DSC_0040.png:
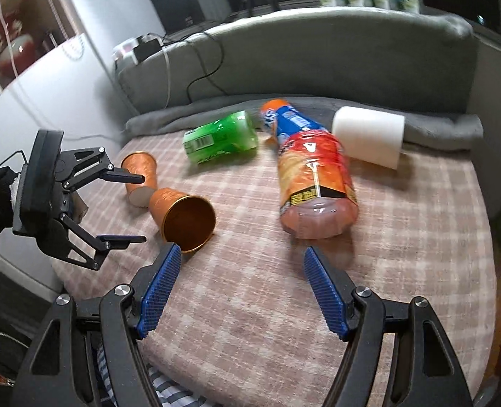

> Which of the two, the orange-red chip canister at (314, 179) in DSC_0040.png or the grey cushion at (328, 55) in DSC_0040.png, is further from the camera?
the grey cushion
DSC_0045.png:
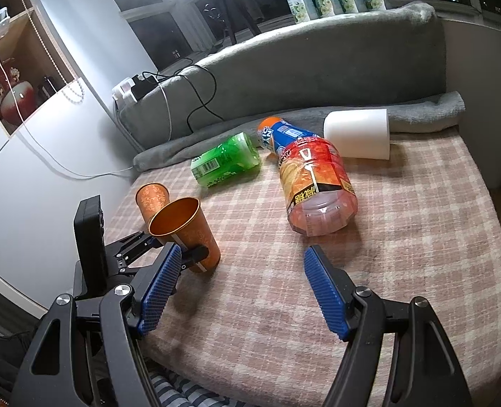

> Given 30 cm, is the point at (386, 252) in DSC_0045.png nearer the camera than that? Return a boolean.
true
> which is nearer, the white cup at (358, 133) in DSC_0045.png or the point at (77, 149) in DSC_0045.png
the white cup at (358, 133) in DSC_0045.png
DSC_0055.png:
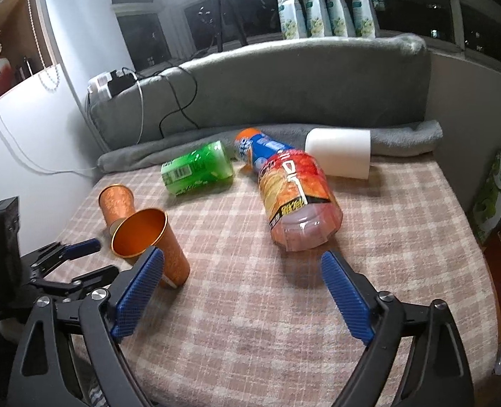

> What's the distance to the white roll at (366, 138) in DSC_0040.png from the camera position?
roughly 24.1 cm
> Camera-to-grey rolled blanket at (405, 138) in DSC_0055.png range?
roughly 29.8 cm
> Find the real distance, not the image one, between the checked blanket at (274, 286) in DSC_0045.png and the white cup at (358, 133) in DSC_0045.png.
roughly 22.7 cm
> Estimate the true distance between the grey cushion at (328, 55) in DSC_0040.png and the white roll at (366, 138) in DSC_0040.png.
roughly 16.4 cm
